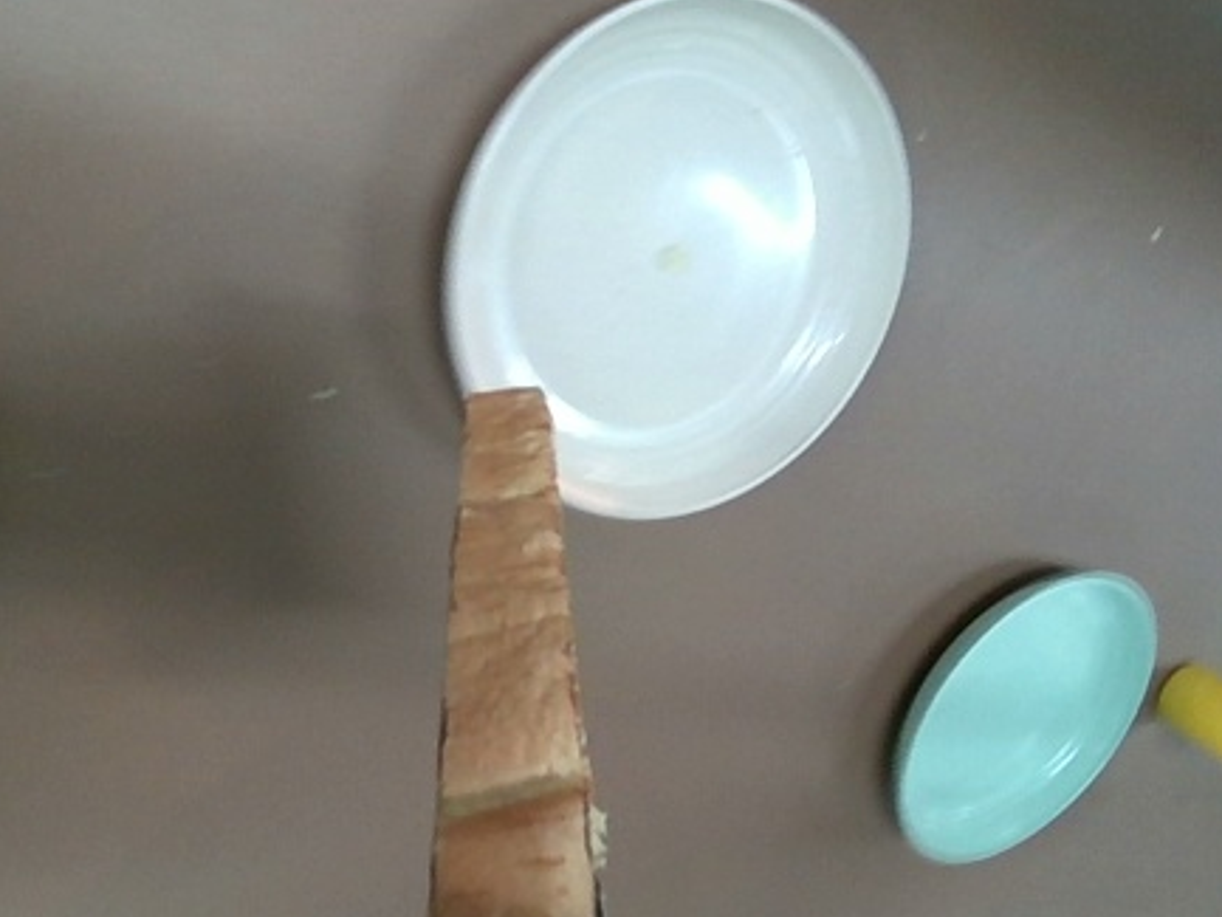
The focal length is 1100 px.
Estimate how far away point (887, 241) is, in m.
0.462
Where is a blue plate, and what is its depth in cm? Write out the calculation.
Location: (1025, 706)
Edges: (903, 831), (1141, 594)
Apparent size = sqrt((1141 - 903)**2 + (831 - 594)**2) = 336 px
Actual size ~ 20.5 cm
Depth = focal length * actual size / apparent size = 1100 * 20.5 / 336 = 67.1 cm
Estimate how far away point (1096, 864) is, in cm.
83.0
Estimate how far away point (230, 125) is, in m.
0.341
